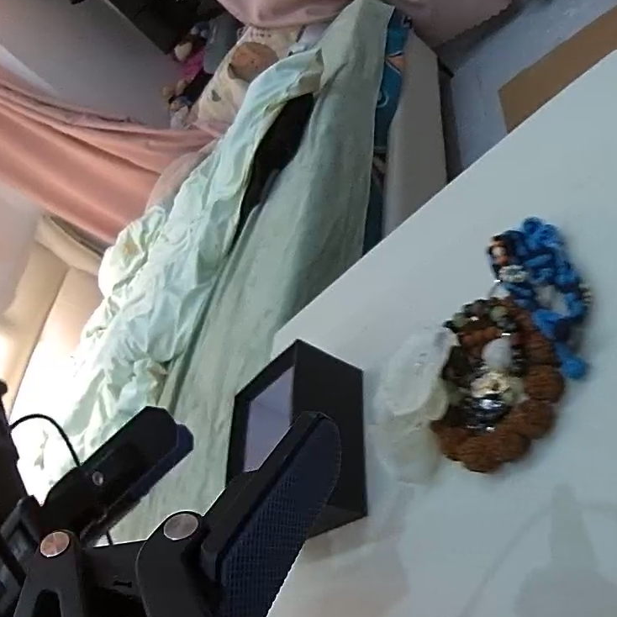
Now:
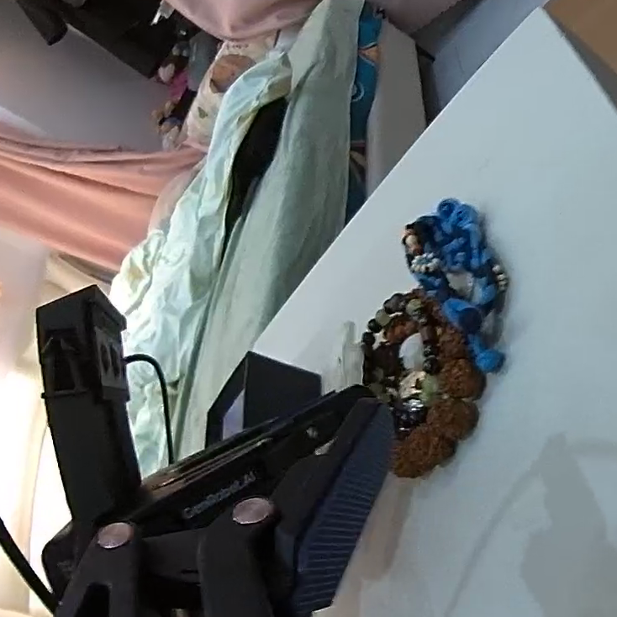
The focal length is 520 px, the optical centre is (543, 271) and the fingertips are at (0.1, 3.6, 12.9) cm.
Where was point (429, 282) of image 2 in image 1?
[518, 291]
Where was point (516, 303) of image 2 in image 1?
[600, 319]
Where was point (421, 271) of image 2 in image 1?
[509, 281]
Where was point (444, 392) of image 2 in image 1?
[526, 394]
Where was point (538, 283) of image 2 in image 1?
out of view
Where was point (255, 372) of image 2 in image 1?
[304, 359]
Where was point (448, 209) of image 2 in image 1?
[532, 227]
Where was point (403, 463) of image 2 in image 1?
[478, 458]
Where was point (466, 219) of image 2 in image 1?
[551, 239]
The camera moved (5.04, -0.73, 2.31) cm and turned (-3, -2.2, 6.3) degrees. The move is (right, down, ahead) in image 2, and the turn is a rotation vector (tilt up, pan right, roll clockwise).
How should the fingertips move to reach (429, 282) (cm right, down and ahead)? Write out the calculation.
Match in image 1: (518, 291)
Lens distortion: small
Corrected for the turn = (518, 291) rotated by (3, 2.2, -6.3) degrees = (539, 265)
Disparity in x = 539 - 429 = 110 px
Pixels from centre = 539 - 543 = -4 px
Depth = (focal length * move right - pixels from centre * move ahead) / disparity = (520 * 5.04 - (-4) * 2.31) / 110 = (2620.8 - (-9.24)) / 110 = 2630.04 / 110 = 23.9 cm
Right of the camera = (x - centre x) * depth / focal length = (429 - 543) * 23.9 / 520 = -5.2 cm
Down from the camera = (y - centre y) * depth / focal length = (282 - 271) * 23.9 / 520 = 0.5 cm
From the fingertips = (right, down, depth) - fingertips = (-5.2, 0.5, 23.9) - (0.1, 3.6, 12.9) = (-5.3, -3.1, 11.0) cm
If I closed now, would that point be between the fingertips? no
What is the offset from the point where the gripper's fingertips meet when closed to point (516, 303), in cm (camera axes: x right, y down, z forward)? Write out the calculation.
Match in image 1: (600, 319)
Lens distortion: small
Corrected for the turn = (600, 319) rotated by (3, 2.2, -6.3) degrees = (624, 284)
Disparity in x = 624 - 516 = 108 px
Pixels from centre = 624 - 543 = 81 px
Depth = (focal length * move right - pixels from centre * move ahead) / disparity = (520 * 5.04 - 81 * 2.31) / 108 = (2620.8 - 187.11) / 108 = 2433.69 / 108 = 22.5 cm
Right of the camera = (x - centre x) * depth / focal length = (516 - 543) * 22.5 / 520 = -1.2 cm
Down from the camera = (y - centre y) * depth / focal length = (303 - 271) * 22.5 / 520 = 1.4 cm
From the fingertips = (right, down, depth) - fingertips = (-1.2, 1.4, 22.5) - (0.1, 3.6, 12.9) = (-1.3, -2.2, 9.6) cm
If I closed now, would that point be between the fingertips? no
